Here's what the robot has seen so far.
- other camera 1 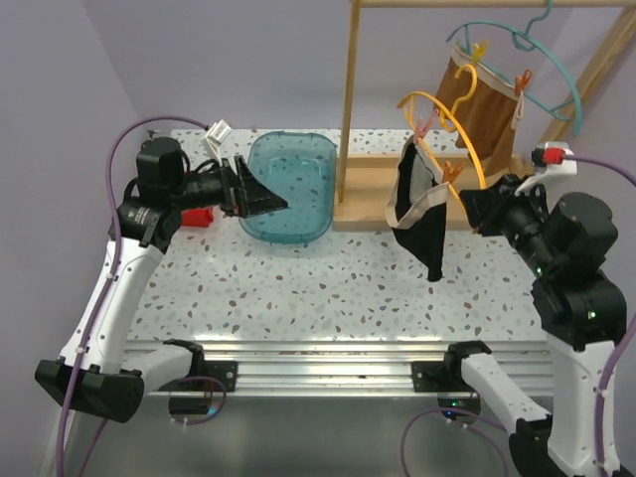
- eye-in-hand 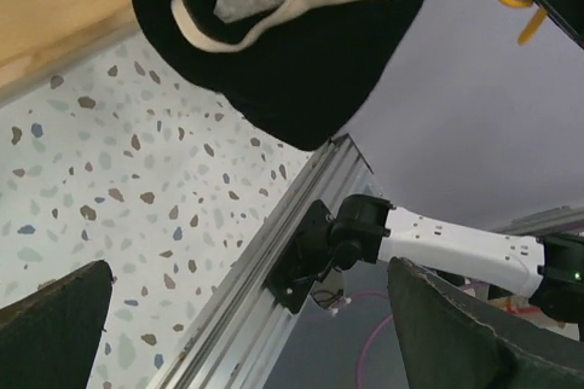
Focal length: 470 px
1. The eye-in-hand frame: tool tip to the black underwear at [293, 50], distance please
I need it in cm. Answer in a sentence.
The separation between the fingertips and the black underwear at [293, 50] measures 29.1 centimetres.
